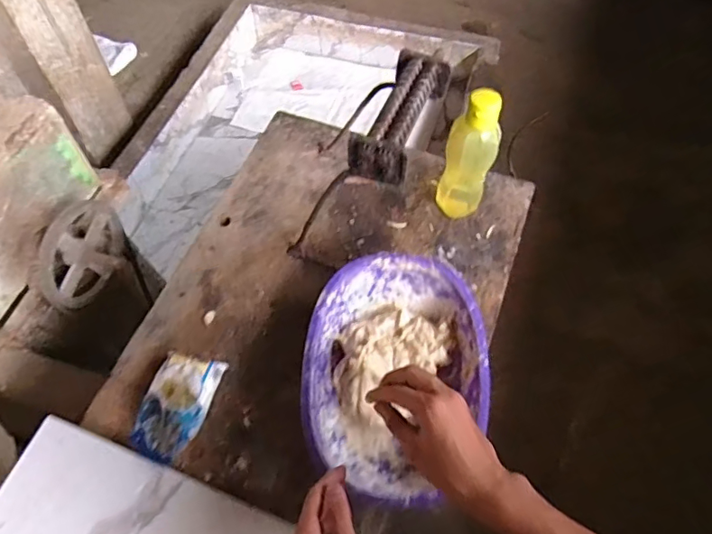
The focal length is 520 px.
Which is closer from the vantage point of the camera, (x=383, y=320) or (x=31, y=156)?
(x=383, y=320)

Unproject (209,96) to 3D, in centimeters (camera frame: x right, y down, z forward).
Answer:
(-58.8, -68.3, 205.7)

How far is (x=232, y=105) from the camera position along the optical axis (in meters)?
2.163

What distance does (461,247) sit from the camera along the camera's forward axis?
0.798m

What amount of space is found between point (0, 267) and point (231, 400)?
53.7 centimetres

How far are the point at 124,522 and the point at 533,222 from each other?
1.925 m

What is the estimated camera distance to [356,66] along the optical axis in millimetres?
2271

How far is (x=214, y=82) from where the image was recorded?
2.067 meters

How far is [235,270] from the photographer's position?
78.5 cm

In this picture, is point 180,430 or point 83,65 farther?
point 83,65

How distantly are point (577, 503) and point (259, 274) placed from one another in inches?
57.31

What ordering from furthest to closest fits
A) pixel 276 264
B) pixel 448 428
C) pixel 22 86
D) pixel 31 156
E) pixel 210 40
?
pixel 210 40 → pixel 22 86 → pixel 31 156 → pixel 276 264 → pixel 448 428

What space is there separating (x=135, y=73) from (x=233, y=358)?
2074 mm

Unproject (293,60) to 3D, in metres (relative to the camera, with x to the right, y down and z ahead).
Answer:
(-0.270, -0.890, 2.215)

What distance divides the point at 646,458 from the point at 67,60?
88.29 inches

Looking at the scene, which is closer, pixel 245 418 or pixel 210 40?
pixel 245 418

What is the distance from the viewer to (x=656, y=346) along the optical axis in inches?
65.54

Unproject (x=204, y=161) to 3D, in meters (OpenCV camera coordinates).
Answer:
(-0.588, -0.411, 1.986)

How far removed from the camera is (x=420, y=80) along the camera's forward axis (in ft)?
2.065

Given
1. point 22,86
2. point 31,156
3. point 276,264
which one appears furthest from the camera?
point 22,86

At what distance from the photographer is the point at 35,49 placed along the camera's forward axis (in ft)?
5.133

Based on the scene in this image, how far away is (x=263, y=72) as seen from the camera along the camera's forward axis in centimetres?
219.0

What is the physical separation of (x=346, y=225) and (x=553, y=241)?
1.517m
